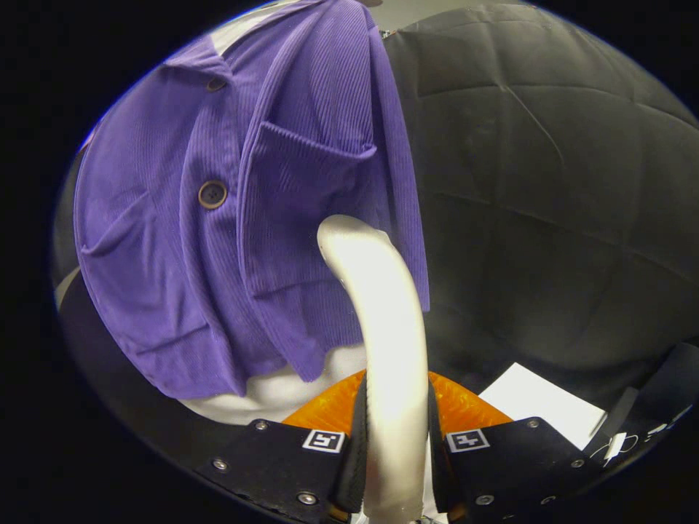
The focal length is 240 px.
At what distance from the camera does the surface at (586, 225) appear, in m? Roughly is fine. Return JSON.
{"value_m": 0.27}
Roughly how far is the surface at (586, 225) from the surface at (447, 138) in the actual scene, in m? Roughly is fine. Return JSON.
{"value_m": 0.44}
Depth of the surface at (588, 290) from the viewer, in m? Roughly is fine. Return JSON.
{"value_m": 0.29}
